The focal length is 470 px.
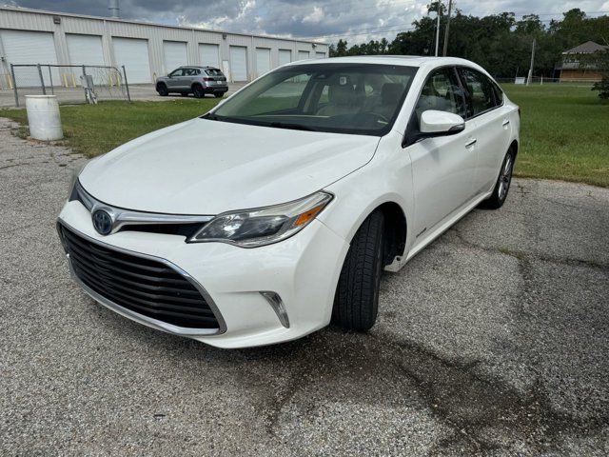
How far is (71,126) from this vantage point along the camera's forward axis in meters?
11.5

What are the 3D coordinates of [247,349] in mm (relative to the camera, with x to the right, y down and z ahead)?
(-308, 660, 2568)

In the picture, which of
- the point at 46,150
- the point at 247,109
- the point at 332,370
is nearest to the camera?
the point at 332,370

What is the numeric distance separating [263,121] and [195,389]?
6.29 ft

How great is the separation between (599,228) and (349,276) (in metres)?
3.45

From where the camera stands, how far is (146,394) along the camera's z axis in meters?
2.23

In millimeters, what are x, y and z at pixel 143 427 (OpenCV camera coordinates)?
(-694, 858, 2033)

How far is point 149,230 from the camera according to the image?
2168 millimetres

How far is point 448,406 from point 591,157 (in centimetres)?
757

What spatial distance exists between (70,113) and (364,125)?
14181mm

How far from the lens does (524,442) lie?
6.47 ft

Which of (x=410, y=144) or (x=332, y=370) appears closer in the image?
(x=332, y=370)

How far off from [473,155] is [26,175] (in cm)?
571

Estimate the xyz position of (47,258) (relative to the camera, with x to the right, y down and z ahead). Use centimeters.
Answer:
(-202, 24, 372)

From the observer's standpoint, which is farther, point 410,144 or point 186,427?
point 410,144

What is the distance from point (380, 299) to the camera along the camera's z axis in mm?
3168

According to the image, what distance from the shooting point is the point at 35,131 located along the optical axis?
9.10 m

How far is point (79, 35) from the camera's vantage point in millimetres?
34312

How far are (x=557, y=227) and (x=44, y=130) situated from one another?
350 inches

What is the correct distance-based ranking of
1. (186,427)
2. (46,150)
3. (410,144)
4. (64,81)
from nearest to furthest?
(186,427) → (410,144) → (46,150) → (64,81)

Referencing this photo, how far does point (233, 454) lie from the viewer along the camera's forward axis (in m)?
1.90

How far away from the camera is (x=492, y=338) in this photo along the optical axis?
2.71 m
